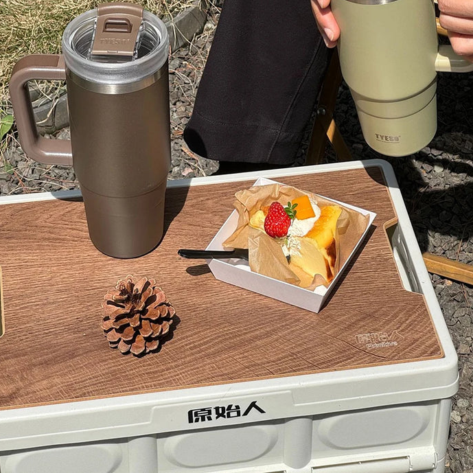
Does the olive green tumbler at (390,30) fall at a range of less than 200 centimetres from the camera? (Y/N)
Y
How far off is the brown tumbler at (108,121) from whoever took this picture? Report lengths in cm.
110.1 centimetres
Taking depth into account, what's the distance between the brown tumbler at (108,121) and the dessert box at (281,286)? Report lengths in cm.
20.7 centimetres
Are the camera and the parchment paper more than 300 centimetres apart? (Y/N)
N
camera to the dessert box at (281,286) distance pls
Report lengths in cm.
115.1 centimetres
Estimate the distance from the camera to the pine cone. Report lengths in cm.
111.5 centimetres
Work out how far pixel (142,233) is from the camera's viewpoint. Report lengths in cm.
119.7 centimetres
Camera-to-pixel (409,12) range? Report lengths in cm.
108.3 centimetres
